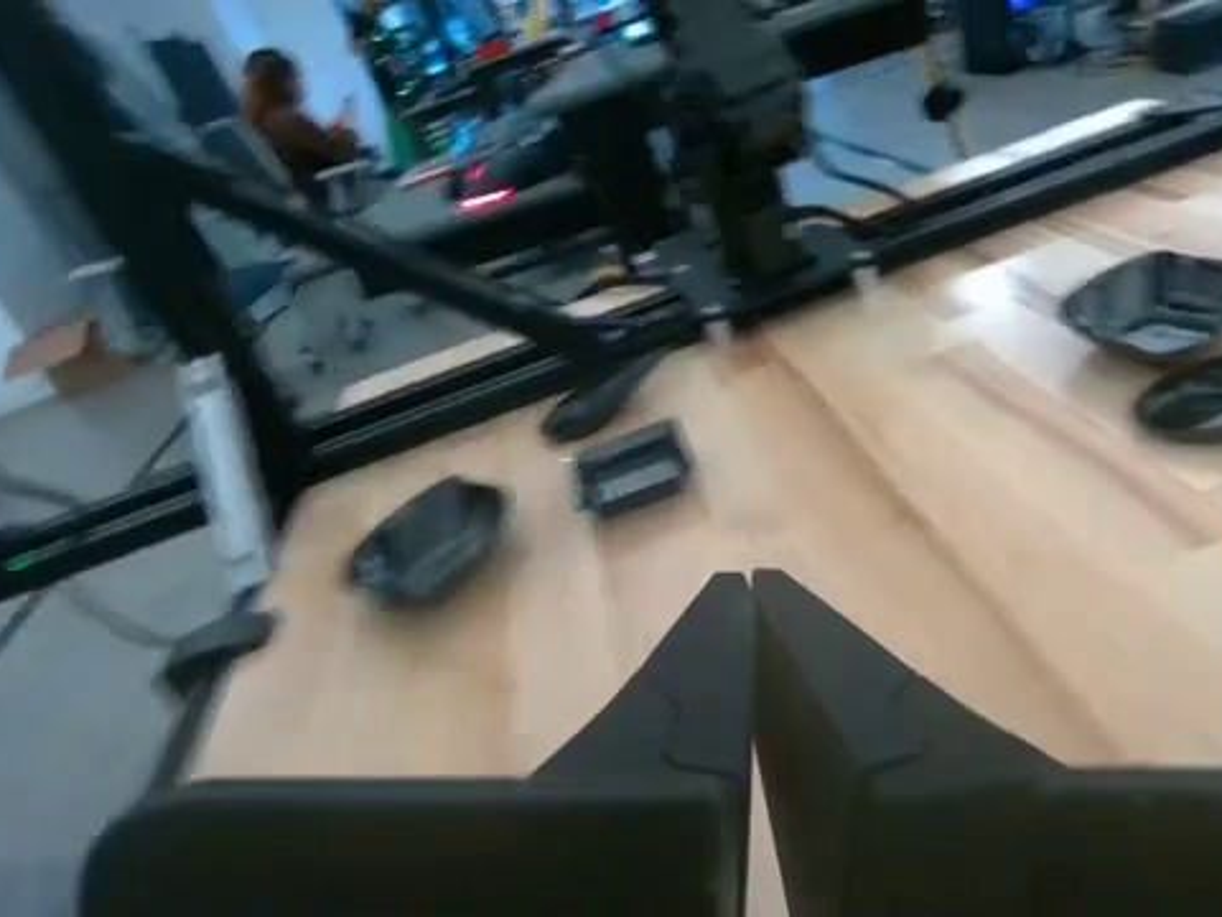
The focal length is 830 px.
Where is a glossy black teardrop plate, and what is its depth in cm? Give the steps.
Location: (421, 551)
Edge pixels: (371, 595), (495, 489)
Span in the image = sqrt((495 - 371)^2 + (595 - 489)^2) = 163 px
Actual span: about 8.0 cm
Depth = focal length * actual span / span in the image = 830 * 8.0 / 163 = 40.7 cm
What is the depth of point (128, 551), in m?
0.57
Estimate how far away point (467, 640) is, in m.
0.37
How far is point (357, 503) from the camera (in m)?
0.53
